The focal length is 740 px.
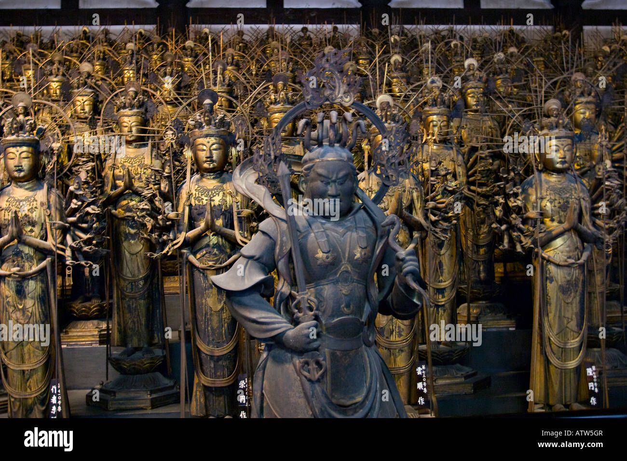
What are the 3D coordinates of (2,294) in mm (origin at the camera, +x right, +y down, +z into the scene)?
(-2256, 467, 5387)

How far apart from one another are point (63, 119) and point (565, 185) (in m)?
4.50

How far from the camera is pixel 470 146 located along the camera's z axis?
7.09 metres

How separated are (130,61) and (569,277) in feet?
16.7

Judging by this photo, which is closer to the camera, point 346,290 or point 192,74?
point 346,290

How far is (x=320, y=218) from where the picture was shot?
363 centimetres

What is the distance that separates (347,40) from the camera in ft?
31.2

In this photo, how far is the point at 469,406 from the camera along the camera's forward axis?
5926mm

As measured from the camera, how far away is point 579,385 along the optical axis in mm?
5805

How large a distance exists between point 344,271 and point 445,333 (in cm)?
280

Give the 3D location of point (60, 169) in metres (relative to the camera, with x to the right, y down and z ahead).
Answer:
(-2.25, -0.54, 6.59)

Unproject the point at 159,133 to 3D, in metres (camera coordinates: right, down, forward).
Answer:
(-1.46, -0.92, 7.05)

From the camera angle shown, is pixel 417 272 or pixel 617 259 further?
pixel 617 259

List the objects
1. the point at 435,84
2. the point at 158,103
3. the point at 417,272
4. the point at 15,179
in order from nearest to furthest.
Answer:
the point at 417,272
the point at 15,179
the point at 435,84
the point at 158,103

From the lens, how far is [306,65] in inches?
344

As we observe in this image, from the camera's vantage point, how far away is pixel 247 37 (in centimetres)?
1048

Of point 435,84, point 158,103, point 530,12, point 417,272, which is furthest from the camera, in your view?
point 530,12

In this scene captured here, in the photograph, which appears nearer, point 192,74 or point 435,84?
point 435,84

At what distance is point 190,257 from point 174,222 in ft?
0.99

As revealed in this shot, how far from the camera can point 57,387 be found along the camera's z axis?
540cm

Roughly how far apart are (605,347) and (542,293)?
52.1 inches

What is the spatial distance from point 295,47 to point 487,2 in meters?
2.87

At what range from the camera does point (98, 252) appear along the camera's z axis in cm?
562
